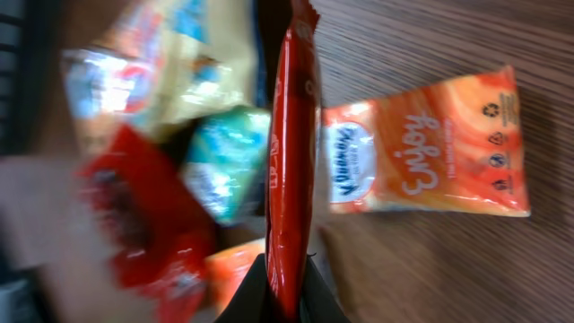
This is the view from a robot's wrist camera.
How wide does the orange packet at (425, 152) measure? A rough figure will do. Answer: 5 centimeters
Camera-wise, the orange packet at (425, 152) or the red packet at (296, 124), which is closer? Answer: The red packet
